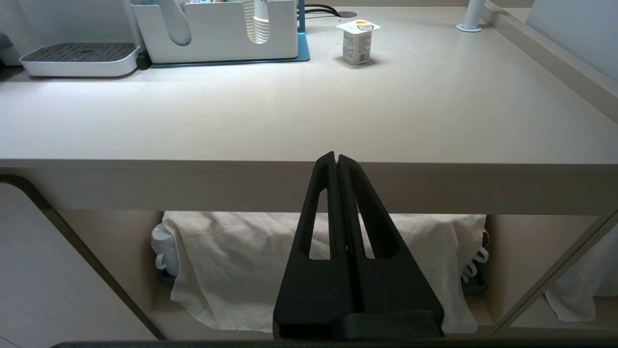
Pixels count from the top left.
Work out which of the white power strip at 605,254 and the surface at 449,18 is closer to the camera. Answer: The camera can't see the white power strip from here.
The surface at 185,54 is how far from the table at 309,121? Answer: That's roughly 0.304 m.
